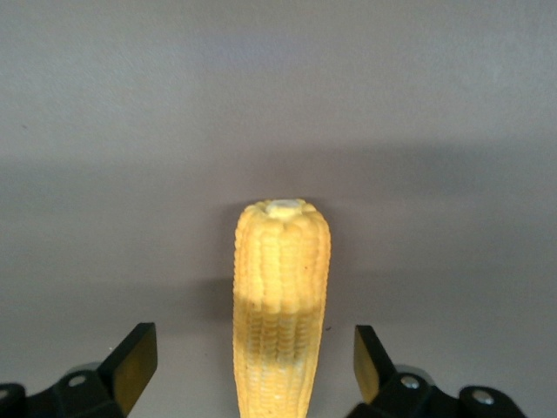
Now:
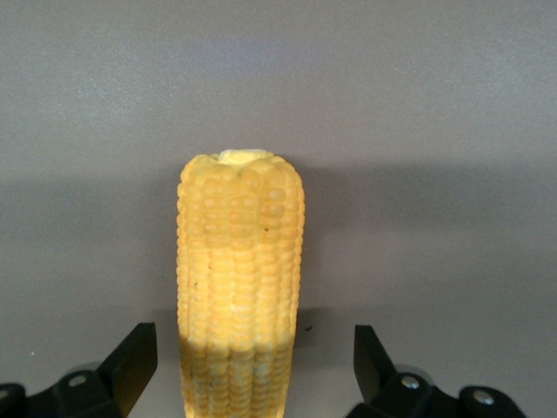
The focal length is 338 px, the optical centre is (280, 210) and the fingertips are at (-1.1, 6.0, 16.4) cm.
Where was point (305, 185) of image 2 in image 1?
[330, 226]
